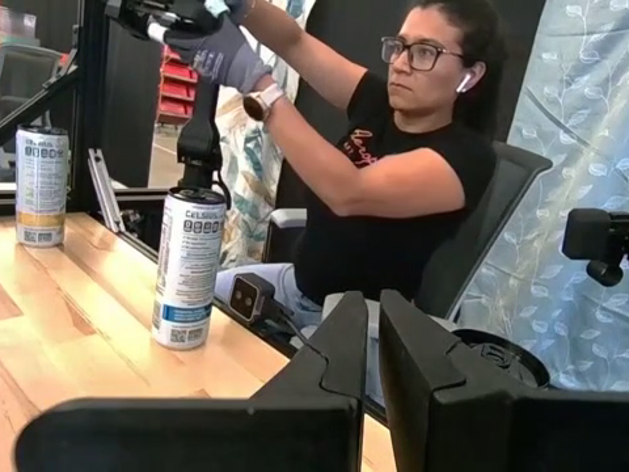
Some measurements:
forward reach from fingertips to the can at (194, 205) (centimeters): 28.4
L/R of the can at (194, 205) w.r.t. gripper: left
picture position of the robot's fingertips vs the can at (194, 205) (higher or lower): lower
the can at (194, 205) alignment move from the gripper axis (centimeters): left 13.8, down 4.8
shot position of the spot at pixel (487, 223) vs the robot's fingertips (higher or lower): higher
